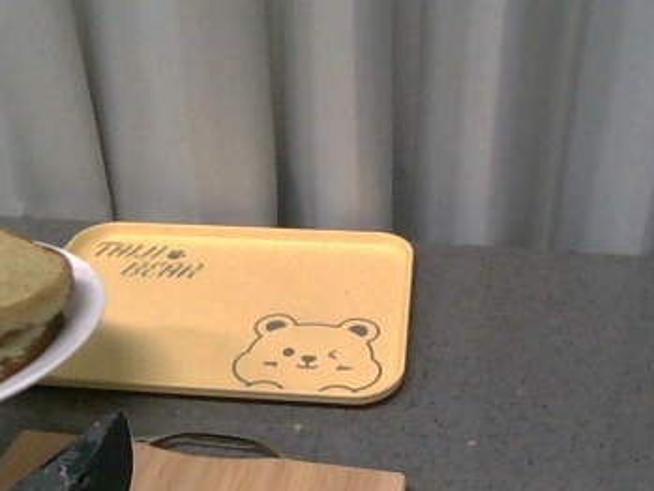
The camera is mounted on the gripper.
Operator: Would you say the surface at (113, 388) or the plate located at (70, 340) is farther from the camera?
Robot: It's the surface at (113, 388).
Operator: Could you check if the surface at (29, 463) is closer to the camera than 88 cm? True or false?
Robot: true
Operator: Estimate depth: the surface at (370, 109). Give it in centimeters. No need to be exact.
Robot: I'd estimate 66 cm.
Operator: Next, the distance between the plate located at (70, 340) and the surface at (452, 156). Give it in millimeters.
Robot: Roughly 401 mm.
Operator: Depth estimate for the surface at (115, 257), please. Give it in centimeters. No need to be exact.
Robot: Close to 69 cm.
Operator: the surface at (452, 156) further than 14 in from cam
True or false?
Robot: true
